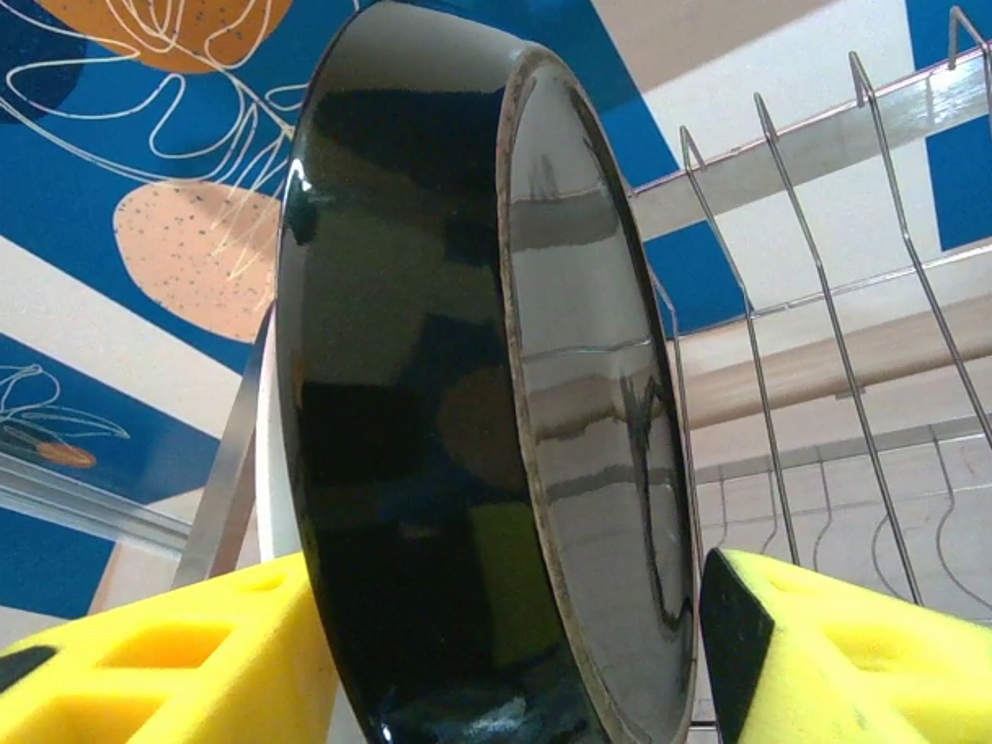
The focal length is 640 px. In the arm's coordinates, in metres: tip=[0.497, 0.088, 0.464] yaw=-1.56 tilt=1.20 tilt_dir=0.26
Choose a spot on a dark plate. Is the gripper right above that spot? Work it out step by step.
Dark plate: at (483, 442)
Spot straight below the gripper: (528, 581)
Error right in the picture ≈ 0.009 m, ignoring height (the point only appears left of the landing spot because of the viewpoint)
Error up in the picture ≈ 0.009 m
Picture right, in the arm's axes = (cos(yaw), sin(yaw)) = (cos(-1.56), sin(-1.56)) = (0.011, -1.000)
Picture up, in the arm's axes = (-sin(yaw), cos(yaw)) = (1.000, 0.011)
Move = error right * picture right + error up * picture up = 0.009 * (0.011, -1.000) + 0.009 * (1.000, 0.011) = (0.009, -0.009) m
Target = tip + move = (0.497, 0.088) + (0.009, -0.009) = (0.506, 0.079) m
Distance to move = sqrt(0.009^2 + (-0.009)^2) = 0.013 m
Lined up (within 0.02 m)? 0.013 < 0.02, so yes
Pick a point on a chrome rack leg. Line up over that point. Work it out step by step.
Chrome rack leg: at (759, 103)
Spot straight below the gripper: (528, 581)
Error right in the picture ≈ 0.055 m
Error up in the picture ≈ 0.257 m
Picture right, in the arm's axes = (cos(yaw), sin(yaw)) = (cos(-1.56), sin(-1.56)) = (0.011, -1.000)
Picture up, in the arm's axes = (-sin(yaw), cos(yaw)) = (1.000, 0.011)
Move = error right * picture right + error up * picture up = 0.055 * (0.011, -1.000) + 0.257 * (1.000, 0.011) = (0.258, -0.052) m
Target = tip + move = (0.497, 0.088) + (0.258, -0.052) = (0.755, 0.036) m
Distance to move = sqrt(0.258^2 + (-0.052)^2) = 0.263 m
Already lined up (within 0.02 m)? 0.263 >= 0.02, so no
